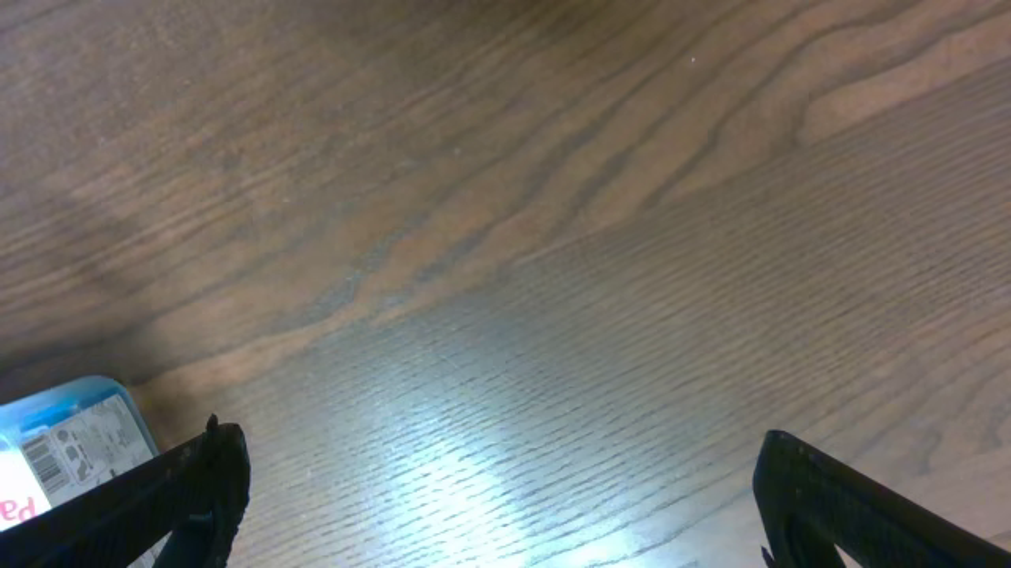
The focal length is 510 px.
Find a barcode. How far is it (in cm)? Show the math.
Pixel: (43, 463)
Opposite edges: (32, 440), (58, 488)
Span in pixels = √((58 - 32)² + (488 - 440)²) = 55 px
True span ≈ 2.3 cm
Depth = focal length × true span / span in pixels = 510 × 2.3 / 55 = 21.3 cm
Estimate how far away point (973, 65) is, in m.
0.232
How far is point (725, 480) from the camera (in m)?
0.261
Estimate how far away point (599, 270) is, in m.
0.248
